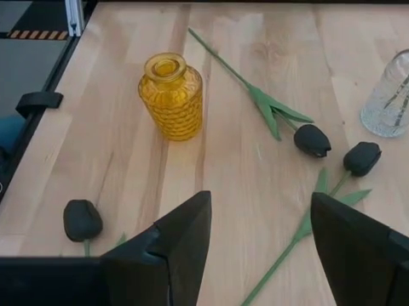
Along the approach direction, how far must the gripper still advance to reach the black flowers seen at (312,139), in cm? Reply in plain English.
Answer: Depth-wise, along the approach, the black flowers seen at (312,139) lies in front of the fingers by 21.3 cm.
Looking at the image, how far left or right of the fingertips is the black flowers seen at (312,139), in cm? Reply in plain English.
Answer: The lateral shift required before the jaws line up with the black flowers seen at (312,139) is 7.7 cm right.
